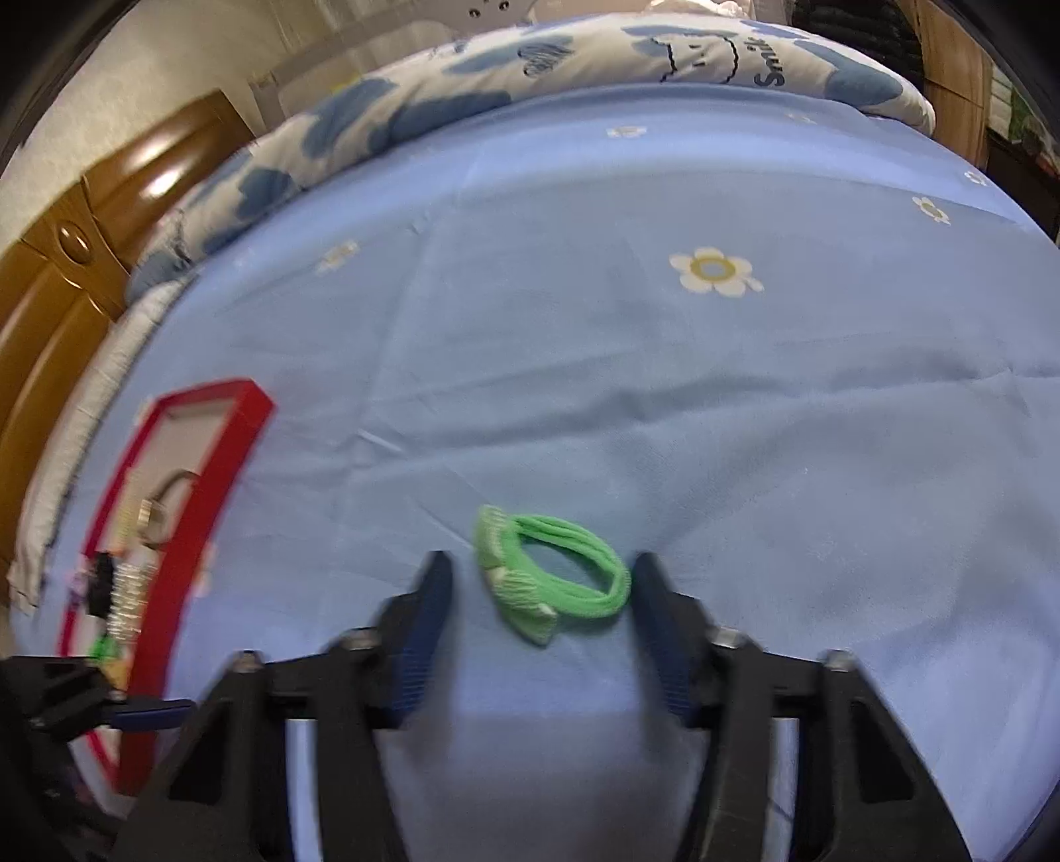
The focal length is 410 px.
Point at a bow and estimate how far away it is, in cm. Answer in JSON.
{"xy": [549, 577], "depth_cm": 11.5}
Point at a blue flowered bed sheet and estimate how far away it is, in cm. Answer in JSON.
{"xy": [662, 365], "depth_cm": 16.2}
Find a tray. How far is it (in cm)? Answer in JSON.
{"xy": [204, 481], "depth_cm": 17.3}
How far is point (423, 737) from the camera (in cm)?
10.4
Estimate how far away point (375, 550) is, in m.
0.148
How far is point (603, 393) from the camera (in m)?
0.162
